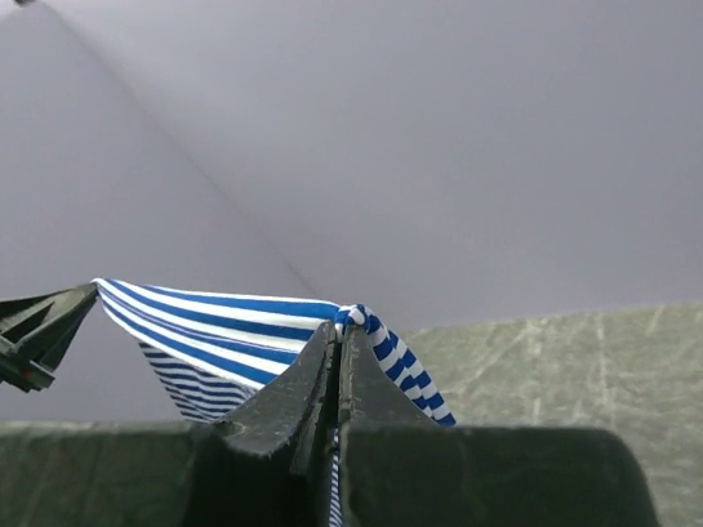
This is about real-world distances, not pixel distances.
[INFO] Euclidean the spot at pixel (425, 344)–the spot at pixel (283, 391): 93.7 cm
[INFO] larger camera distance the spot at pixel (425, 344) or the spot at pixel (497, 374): the spot at pixel (425, 344)
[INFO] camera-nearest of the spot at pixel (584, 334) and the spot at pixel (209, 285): the spot at pixel (584, 334)
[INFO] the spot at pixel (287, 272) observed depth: 111.9 cm
